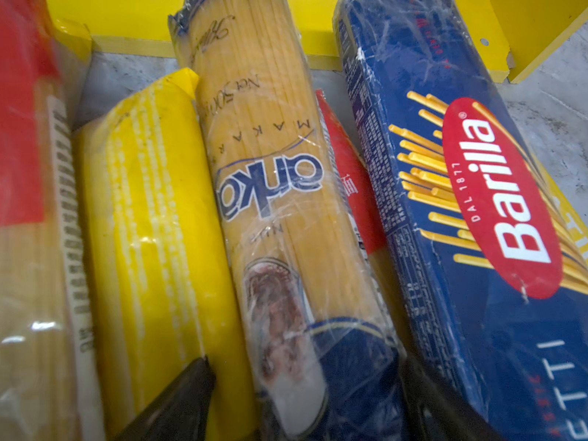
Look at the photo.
[request] If a person looks straight into the lens, is the yellow-ended pack at (164,300) on their left side relative to the dark blue Barilla pack at (514,325)?
[reply] no
[request] Camera's view: is rightward or leftward the way to push the dark blue Barilla pack at (514,325) so it ends up touching the yellow-ended pack at (164,300)?
[reply] leftward
